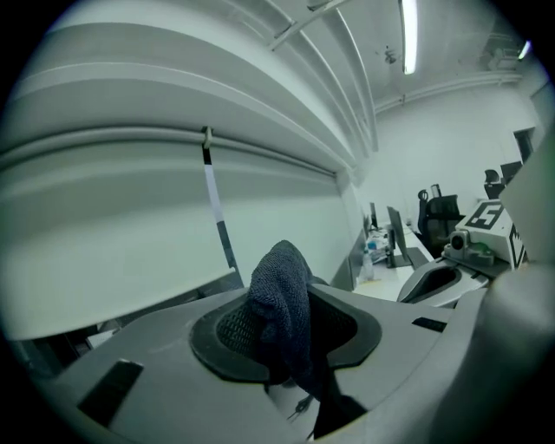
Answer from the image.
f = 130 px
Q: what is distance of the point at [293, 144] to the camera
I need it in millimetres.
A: 816
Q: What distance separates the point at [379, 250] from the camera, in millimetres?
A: 1051
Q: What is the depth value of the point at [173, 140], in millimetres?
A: 382
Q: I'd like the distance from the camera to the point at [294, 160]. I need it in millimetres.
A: 971
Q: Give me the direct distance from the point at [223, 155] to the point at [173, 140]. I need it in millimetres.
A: 227
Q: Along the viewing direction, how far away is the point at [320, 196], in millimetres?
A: 1246
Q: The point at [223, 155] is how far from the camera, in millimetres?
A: 553
